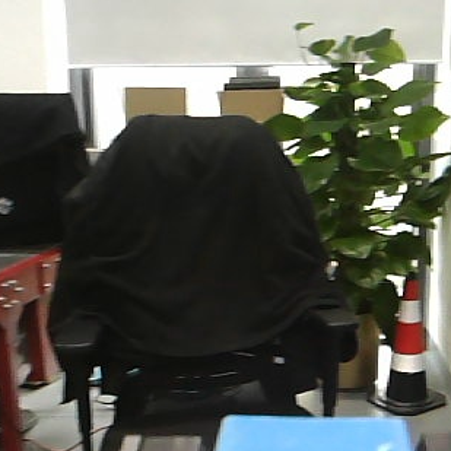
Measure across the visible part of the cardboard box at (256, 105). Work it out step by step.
Physical span: about 23.6 cm
Opposite edges: (221, 105), (282, 105)
Span in the image = 282 - 221 = 61 px
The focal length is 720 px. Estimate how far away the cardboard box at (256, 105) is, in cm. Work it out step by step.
Depth = focal length * physical span / span in the image = 720 * 23.6 / 61 = 278.6 cm
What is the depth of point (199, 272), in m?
1.739
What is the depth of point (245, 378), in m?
1.766
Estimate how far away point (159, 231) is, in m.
1.725
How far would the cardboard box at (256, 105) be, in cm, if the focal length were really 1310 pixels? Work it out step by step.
Depth = focal length * physical span / span in the image = 1310 * 23.6 / 61 = 506.8 cm
